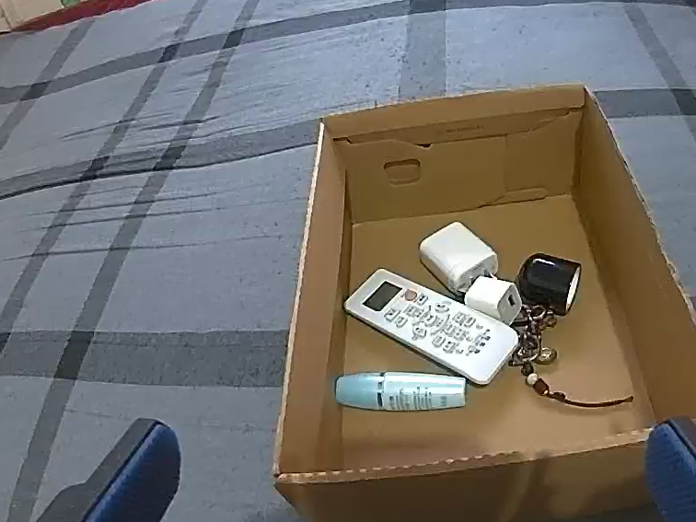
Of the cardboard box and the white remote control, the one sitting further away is the cardboard box.
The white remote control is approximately 46 mm in width.
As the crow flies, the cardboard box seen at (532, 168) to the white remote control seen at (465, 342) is 176 mm.
